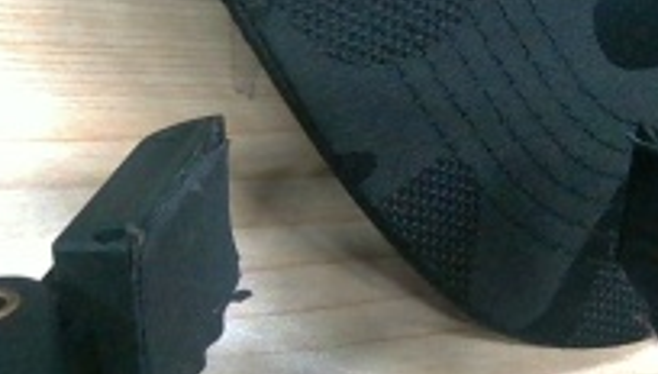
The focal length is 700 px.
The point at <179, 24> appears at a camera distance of 160 millimeters.
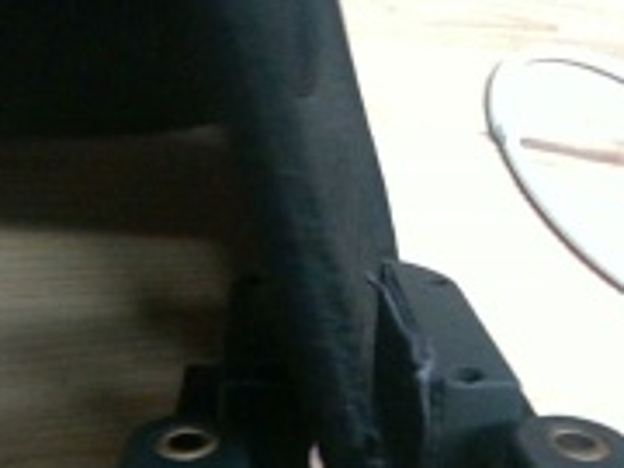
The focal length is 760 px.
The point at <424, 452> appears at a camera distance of 78 millimeters.
